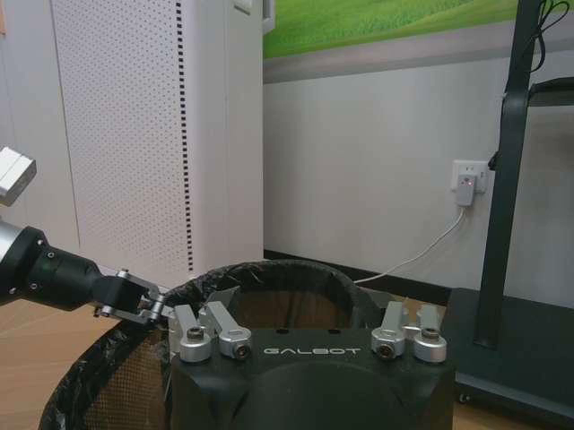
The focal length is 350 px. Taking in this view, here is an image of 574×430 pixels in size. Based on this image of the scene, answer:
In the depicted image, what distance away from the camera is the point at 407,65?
3.208ft

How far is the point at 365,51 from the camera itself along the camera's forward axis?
1036 millimetres

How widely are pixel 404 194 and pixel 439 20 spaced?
0.474m

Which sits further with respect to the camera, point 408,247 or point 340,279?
point 408,247

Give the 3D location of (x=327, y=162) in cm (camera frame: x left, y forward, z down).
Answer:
(-15.1, 116.8, -18.3)

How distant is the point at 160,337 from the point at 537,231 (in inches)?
36.92

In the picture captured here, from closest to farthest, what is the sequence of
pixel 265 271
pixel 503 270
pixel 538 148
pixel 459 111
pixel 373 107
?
pixel 265 271 → pixel 503 270 → pixel 538 148 → pixel 459 111 → pixel 373 107

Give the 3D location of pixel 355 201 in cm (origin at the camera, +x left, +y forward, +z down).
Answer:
(-23.7, 113.8, -5.4)

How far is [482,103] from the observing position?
0.895m

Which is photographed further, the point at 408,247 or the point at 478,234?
the point at 408,247

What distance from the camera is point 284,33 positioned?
1.170 m

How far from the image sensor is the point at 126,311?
11.93 inches

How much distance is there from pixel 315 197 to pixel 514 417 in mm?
794

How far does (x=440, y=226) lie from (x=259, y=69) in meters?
0.675

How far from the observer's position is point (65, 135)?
1.114m

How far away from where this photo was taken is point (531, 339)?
0.709 metres

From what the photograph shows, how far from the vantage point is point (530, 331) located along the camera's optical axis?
0.735 meters
